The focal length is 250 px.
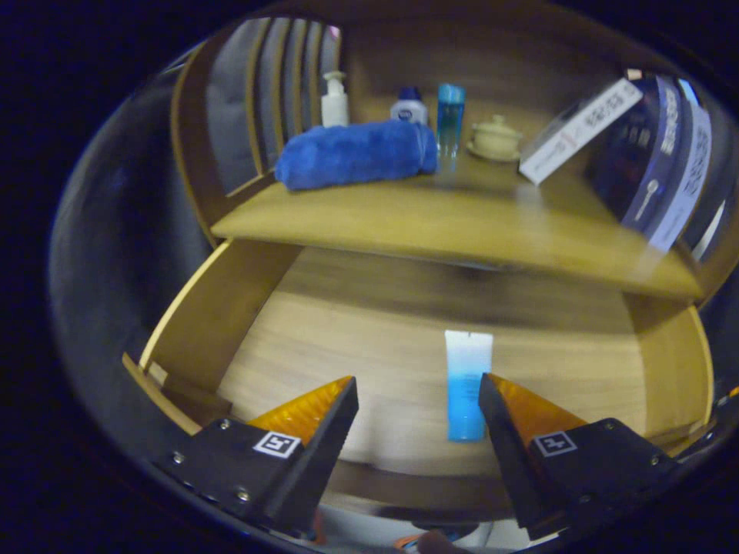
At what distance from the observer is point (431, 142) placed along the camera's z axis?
0.272 meters

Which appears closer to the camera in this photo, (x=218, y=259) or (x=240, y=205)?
(x=218, y=259)

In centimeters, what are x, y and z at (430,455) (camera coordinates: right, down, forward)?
(4.3, 17.9, 16.3)

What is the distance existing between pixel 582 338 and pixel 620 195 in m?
0.224

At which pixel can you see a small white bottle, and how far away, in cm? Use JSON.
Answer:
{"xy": [409, 106], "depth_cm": 33.9}

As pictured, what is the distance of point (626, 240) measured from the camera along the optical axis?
0.166 m

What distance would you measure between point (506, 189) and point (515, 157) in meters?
0.156

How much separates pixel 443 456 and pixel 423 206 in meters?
0.271

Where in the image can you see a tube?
[468,384]

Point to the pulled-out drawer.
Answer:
(210, 315)

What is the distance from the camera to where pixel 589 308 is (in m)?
0.233

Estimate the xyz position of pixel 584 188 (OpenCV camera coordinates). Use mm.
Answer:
(330, -175, 269)

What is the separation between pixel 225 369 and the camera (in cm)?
24.3

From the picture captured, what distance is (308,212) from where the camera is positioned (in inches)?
9.80

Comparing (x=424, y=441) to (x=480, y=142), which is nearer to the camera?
(x=424, y=441)

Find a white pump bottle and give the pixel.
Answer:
(334, 98)

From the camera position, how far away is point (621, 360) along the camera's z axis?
171 millimetres

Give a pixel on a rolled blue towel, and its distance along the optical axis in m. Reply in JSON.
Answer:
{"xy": [356, 155], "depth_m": 0.261}

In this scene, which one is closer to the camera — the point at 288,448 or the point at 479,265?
the point at 288,448

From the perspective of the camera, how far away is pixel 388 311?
0.923 ft

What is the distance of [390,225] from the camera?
0.215 metres

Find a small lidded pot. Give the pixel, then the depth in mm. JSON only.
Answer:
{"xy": [495, 137], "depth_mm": 308}

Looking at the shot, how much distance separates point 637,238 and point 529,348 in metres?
0.212
